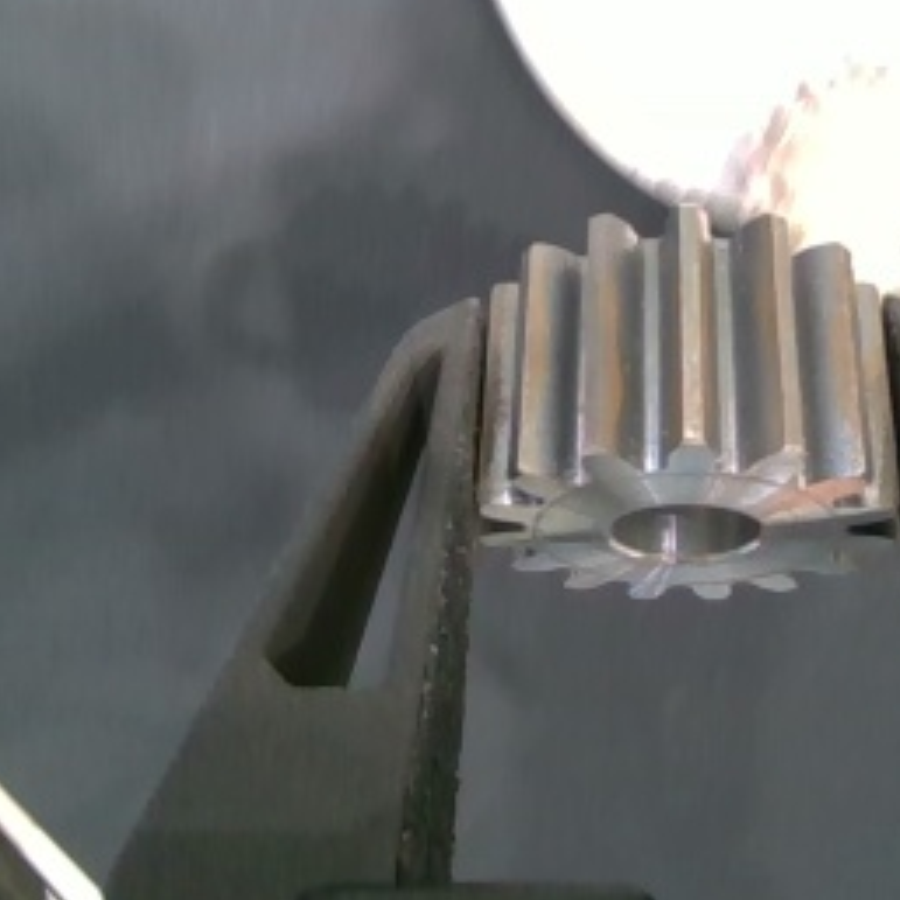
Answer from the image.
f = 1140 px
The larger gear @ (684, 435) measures 3.8 centimeters across.
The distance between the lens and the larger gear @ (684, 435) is 9.9 centimeters.
